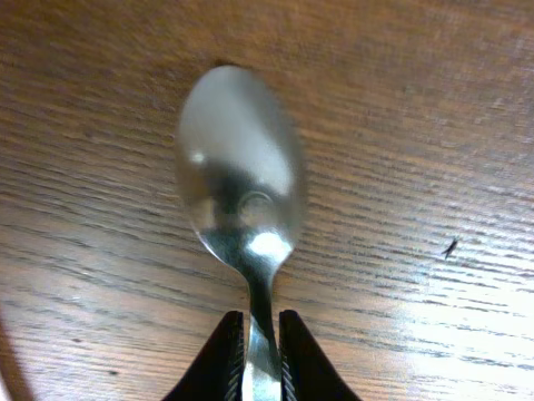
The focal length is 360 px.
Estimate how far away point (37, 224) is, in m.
0.093
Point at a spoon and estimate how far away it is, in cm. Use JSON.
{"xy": [239, 155], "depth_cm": 8.2}
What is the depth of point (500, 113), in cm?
7.9
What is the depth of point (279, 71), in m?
0.077
